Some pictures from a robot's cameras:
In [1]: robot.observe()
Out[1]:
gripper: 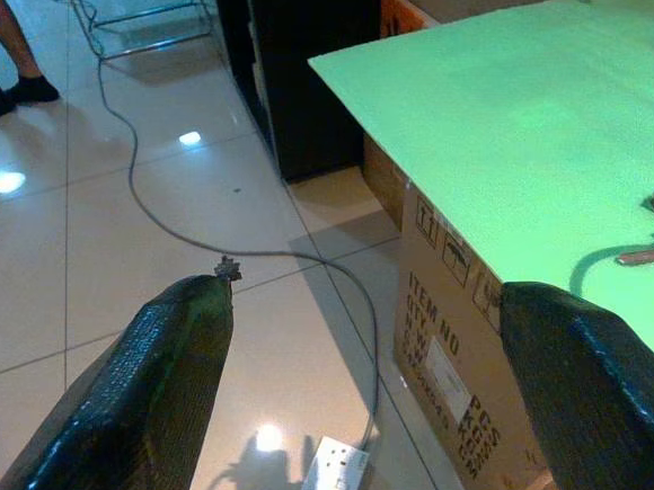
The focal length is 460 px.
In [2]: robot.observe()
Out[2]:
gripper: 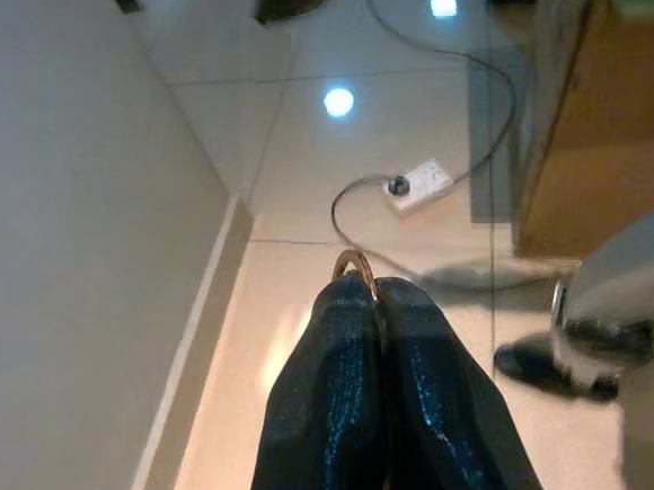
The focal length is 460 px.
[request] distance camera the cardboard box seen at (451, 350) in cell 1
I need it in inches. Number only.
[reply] 21.9
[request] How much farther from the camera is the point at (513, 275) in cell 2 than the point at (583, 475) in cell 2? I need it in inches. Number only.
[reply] 7.0
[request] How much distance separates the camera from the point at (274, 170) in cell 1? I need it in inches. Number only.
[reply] 44.7
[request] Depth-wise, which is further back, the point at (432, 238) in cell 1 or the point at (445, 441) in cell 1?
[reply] point at (445, 441) in cell 1
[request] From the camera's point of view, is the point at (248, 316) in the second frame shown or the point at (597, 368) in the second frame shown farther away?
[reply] point at (248, 316) in the second frame shown
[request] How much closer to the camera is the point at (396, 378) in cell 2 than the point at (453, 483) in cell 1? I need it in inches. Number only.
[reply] 24.1
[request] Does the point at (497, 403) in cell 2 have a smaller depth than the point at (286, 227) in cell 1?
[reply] Yes
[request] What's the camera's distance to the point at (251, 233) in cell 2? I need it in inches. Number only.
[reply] 39.5
